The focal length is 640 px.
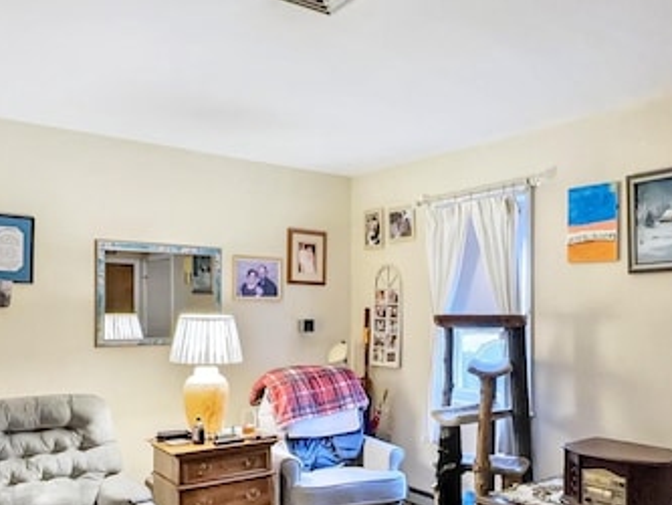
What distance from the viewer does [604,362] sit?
321 centimetres

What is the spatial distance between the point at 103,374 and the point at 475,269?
8.04ft

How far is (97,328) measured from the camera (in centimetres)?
411

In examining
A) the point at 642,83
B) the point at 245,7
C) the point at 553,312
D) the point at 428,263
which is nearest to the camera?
the point at 245,7

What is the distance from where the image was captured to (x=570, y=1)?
2248mm

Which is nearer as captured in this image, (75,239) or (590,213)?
(590,213)

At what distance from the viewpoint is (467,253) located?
419cm

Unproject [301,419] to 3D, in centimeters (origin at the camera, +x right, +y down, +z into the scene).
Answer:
(-20, 104, 388)

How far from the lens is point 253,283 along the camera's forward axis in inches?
184

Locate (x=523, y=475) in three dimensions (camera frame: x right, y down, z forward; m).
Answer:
(0.98, 1.16, 3.11)

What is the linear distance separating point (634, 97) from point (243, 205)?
106 inches

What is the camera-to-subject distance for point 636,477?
2.39 meters

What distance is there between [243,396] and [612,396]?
8.37 ft

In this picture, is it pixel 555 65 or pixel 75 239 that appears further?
pixel 75 239

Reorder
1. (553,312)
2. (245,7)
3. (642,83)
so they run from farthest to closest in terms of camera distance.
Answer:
(553,312) > (642,83) > (245,7)

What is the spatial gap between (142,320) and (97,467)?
1107 millimetres

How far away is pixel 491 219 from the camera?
3.92m

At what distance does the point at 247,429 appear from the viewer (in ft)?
12.1

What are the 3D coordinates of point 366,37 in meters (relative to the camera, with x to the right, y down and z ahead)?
(0.14, -0.84, 2.63)

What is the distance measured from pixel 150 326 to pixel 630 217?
3.01 m

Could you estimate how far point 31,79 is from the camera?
3.29 meters

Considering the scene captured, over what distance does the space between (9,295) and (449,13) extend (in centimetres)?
292

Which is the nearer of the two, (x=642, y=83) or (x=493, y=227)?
(x=642, y=83)
